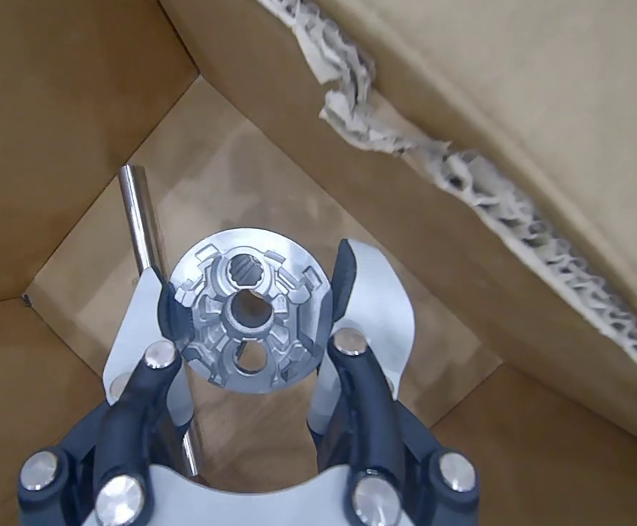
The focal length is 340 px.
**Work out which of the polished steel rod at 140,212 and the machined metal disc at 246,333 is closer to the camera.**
the machined metal disc

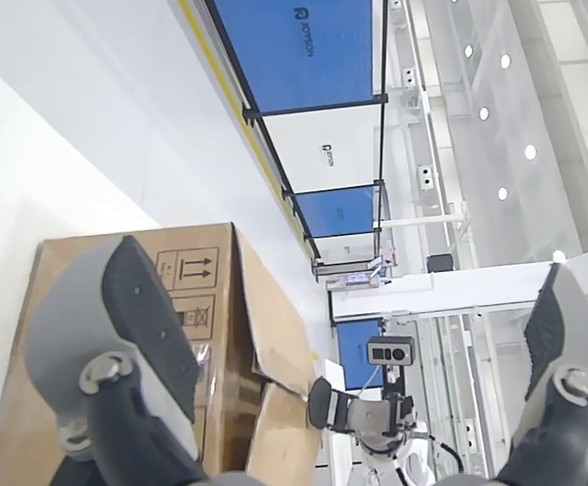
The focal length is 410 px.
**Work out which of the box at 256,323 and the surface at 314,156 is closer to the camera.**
the box at 256,323

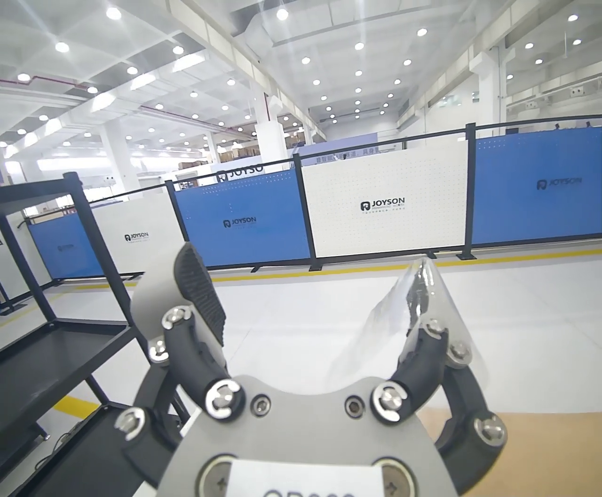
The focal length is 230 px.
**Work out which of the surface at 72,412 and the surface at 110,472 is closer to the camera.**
the surface at 110,472

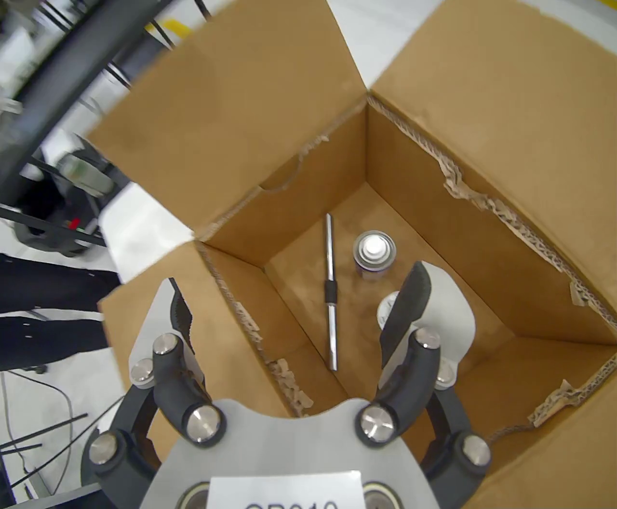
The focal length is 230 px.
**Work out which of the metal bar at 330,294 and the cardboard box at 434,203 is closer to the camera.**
the cardboard box

